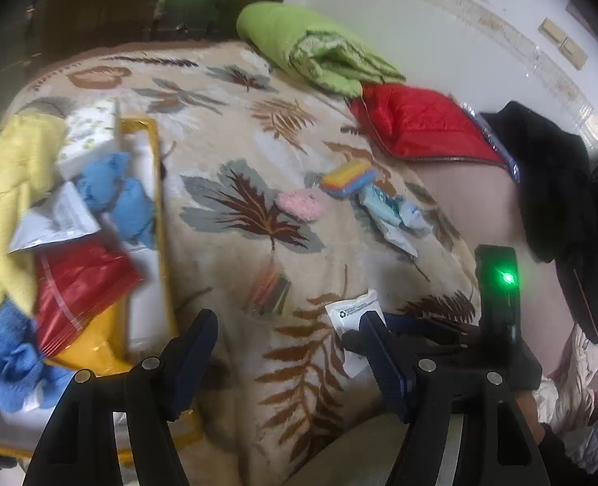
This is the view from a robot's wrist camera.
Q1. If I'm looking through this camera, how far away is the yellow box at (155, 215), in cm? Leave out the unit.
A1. 16.2

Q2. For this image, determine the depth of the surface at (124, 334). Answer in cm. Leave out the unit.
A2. 13.2

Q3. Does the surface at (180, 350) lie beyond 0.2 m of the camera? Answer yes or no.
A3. No

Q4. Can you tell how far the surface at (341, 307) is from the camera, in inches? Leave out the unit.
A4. 8.8

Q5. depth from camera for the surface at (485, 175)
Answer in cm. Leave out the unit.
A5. 39.3

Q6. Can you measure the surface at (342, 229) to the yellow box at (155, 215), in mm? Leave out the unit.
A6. 207

